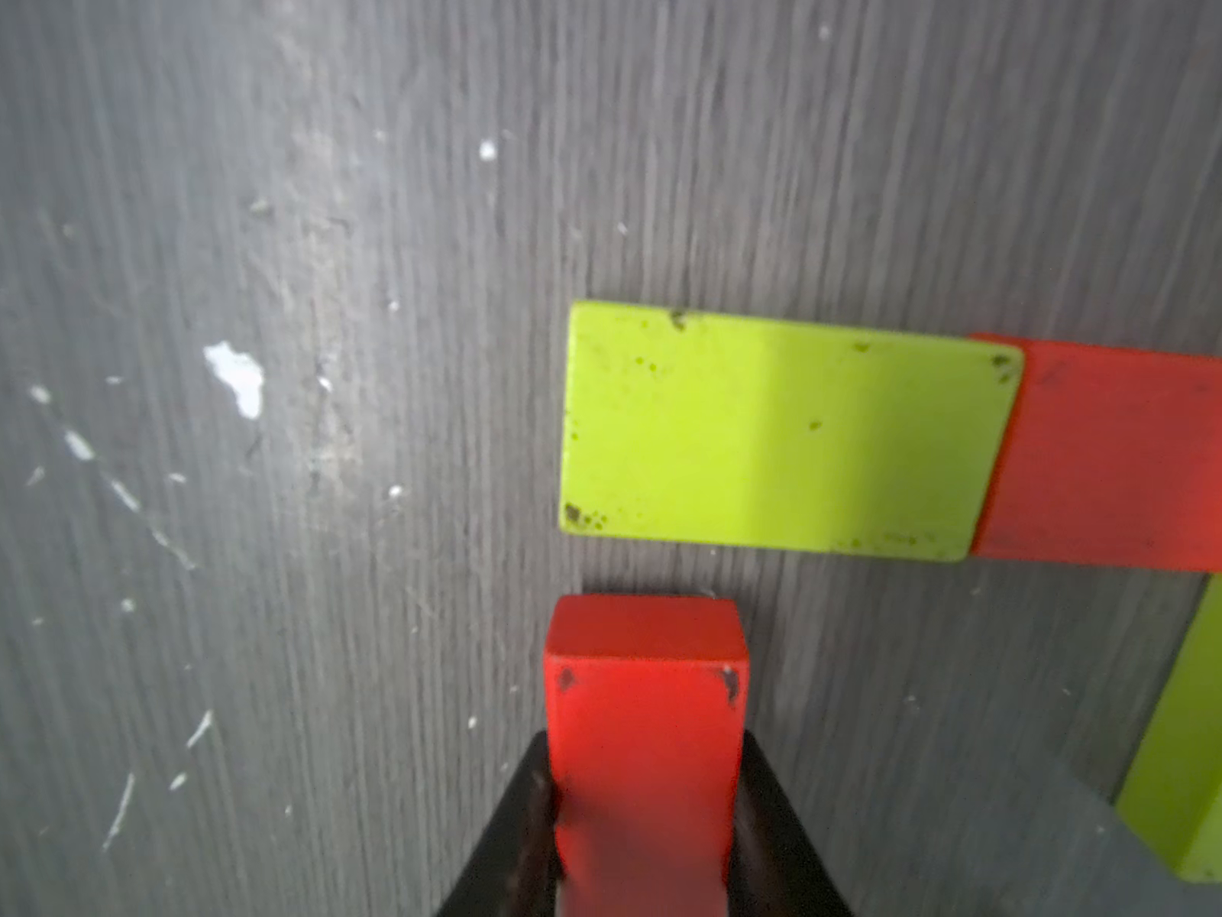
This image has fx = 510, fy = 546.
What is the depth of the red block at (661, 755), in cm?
7.4
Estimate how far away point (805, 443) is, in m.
0.069
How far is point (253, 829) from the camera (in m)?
0.105
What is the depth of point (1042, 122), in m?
0.073
